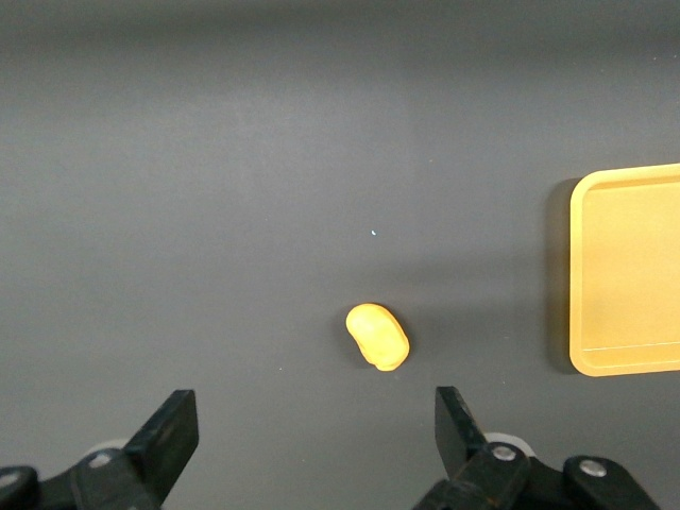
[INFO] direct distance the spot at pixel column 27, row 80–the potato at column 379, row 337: 21 inches
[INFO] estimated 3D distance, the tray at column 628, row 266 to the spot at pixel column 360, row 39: 17 inches
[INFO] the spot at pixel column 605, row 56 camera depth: 19 inches
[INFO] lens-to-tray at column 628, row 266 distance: 21 inches
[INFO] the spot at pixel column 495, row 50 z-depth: 19 inches
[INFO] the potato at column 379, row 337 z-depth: 20 inches
